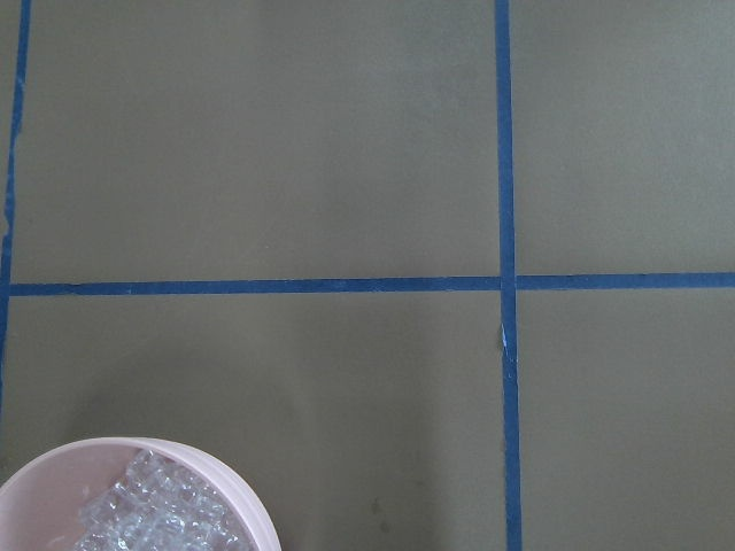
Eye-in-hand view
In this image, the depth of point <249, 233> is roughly 0.409 metres.
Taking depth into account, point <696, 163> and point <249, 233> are 0.322 metres apart.
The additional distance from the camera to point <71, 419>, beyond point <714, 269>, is 0.063 metres.
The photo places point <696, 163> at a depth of 0.362 metres.
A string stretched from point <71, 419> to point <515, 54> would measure 0.440 metres.
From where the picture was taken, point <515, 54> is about 0.389 metres away.
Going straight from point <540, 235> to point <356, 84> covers 0.179 metres.
